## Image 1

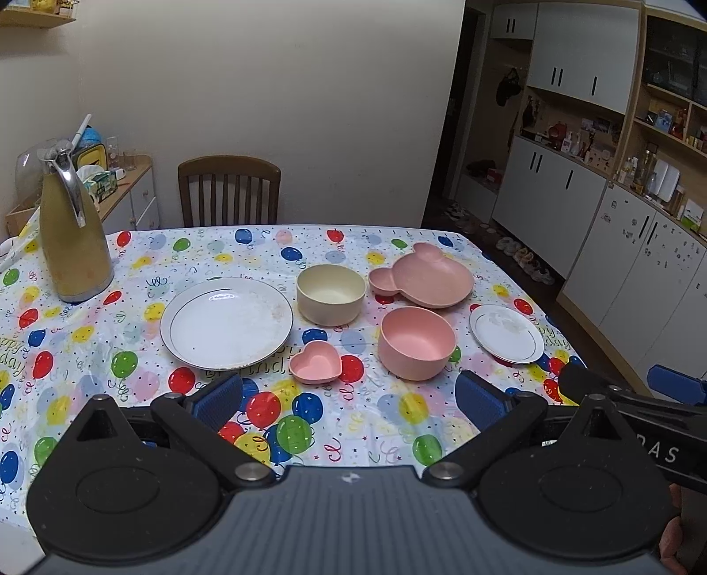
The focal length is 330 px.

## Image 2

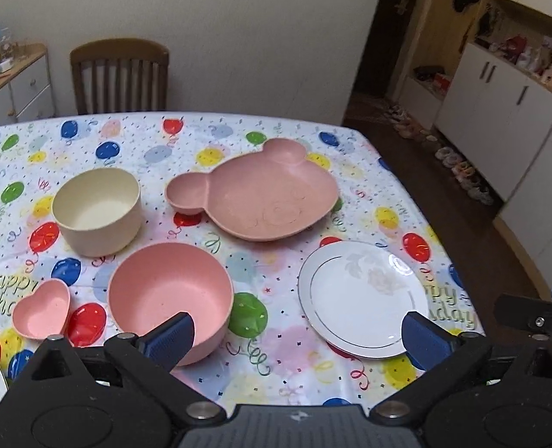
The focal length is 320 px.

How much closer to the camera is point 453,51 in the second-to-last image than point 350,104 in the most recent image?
160.1 centimeters
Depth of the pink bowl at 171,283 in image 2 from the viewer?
31.9 centimeters
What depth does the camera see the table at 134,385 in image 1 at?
37.5 centimeters
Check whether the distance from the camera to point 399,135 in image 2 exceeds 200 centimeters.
yes
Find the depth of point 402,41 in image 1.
109.1 centimeters
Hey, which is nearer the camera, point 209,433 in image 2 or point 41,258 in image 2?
point 209,433 in image 2
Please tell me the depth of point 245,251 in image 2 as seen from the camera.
37.9 centimeters
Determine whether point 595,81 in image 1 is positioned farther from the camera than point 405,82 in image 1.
yes
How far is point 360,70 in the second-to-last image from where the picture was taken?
114.8 centimeters
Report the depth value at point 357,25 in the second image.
109.4 centimeters
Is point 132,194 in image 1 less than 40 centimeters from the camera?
no
